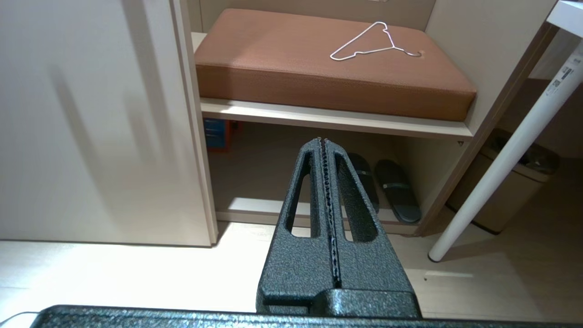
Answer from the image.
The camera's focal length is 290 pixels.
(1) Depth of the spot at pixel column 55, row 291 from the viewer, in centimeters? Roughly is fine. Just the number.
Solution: 74
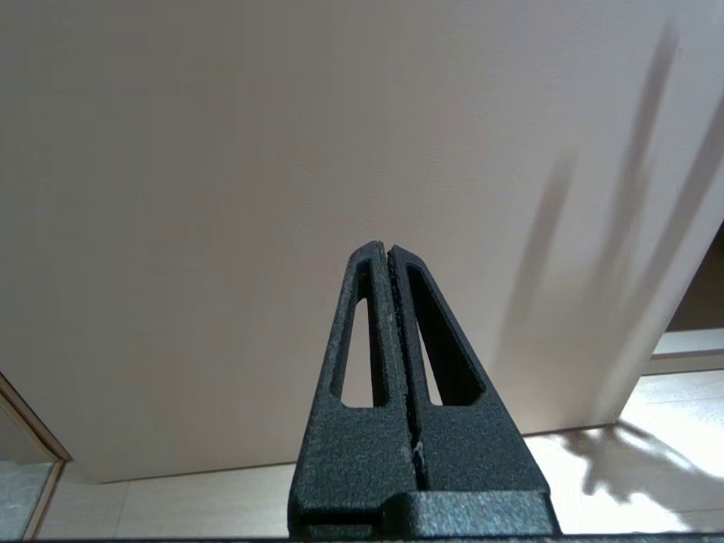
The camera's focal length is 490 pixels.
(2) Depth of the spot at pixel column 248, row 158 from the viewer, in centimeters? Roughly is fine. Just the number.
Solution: 48
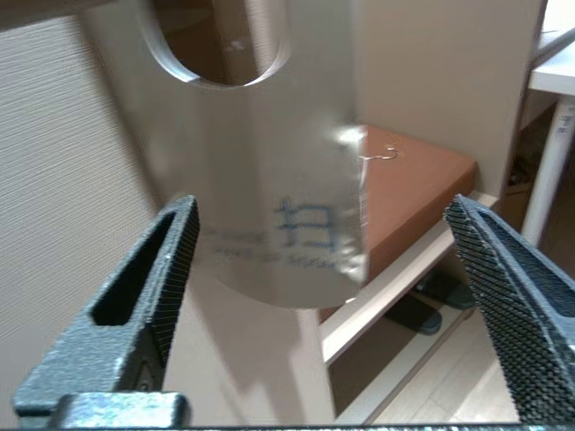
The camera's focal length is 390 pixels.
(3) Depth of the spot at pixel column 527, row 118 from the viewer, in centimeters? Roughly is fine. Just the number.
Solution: 80
